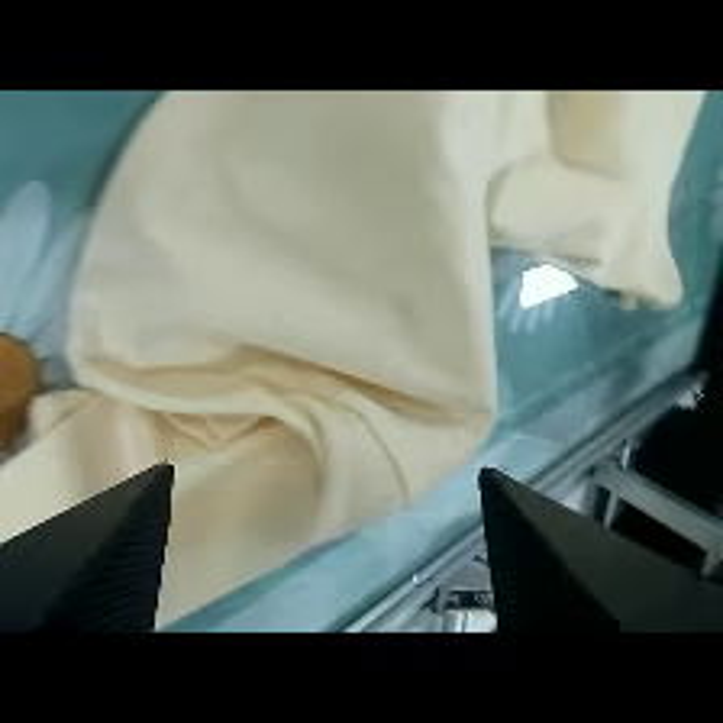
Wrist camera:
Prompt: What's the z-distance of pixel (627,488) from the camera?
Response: Roughly 55.2 cm.

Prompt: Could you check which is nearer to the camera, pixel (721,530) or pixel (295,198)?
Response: Pretty sure it's pixel (295,198).

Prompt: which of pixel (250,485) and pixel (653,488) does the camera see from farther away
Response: I think pixel (653,488).

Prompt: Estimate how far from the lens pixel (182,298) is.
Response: That's 25.8 cm.

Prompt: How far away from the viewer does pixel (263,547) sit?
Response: 29.4 cm, roughly.

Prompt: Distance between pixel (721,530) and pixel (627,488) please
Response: Estimated: 6.9 cm.

